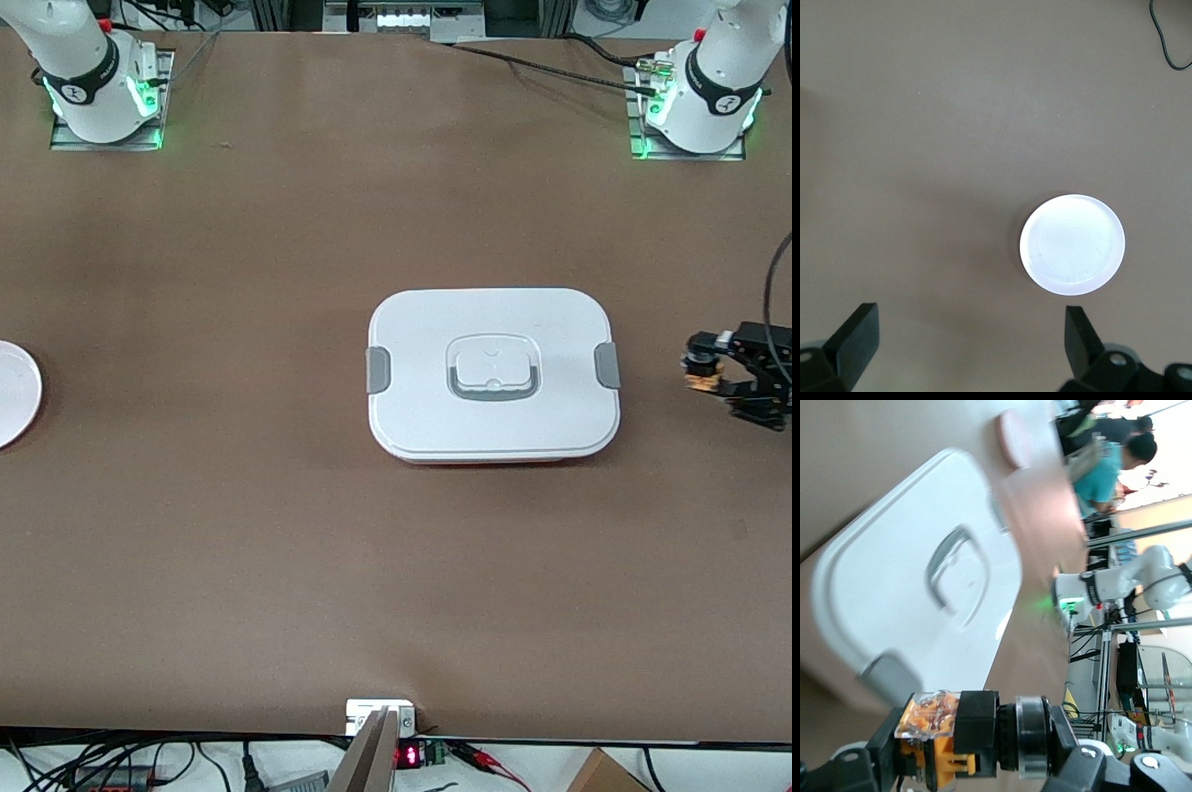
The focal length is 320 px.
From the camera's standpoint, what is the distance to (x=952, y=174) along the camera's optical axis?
1.846ft

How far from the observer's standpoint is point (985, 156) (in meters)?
0.557

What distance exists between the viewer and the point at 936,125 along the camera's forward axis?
55.0 cm

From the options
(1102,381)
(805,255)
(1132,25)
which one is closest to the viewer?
(1102,381)

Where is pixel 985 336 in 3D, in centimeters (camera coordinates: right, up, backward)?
(-2.0, -26.9, -60.8)

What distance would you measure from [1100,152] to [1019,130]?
145 millimetres

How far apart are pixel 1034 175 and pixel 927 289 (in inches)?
11.41

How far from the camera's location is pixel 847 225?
22.82 inches

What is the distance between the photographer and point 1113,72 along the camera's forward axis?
0.532m

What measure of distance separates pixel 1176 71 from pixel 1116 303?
0.421 meters

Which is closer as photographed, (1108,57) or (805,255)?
(1108,57)

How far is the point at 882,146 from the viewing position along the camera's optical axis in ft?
1.828

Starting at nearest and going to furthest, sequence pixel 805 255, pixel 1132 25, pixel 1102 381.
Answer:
pixel 1102 381, pixel 1132 25, pixel 805 255

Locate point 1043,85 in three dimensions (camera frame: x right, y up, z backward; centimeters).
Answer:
(8.1, 18.5, -53.7)

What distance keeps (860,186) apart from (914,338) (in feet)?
1.005

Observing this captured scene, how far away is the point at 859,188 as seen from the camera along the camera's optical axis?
1.868 ft

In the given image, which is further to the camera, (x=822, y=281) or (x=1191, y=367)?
(x=822, y=281)

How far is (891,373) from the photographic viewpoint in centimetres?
62.3

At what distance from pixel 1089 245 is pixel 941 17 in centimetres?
46.4

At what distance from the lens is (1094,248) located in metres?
0.570

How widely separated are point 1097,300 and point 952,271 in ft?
0.906

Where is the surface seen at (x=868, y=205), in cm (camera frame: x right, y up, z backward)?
(-23.0, -1.7, -57.3)

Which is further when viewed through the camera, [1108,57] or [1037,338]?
[1037,338]
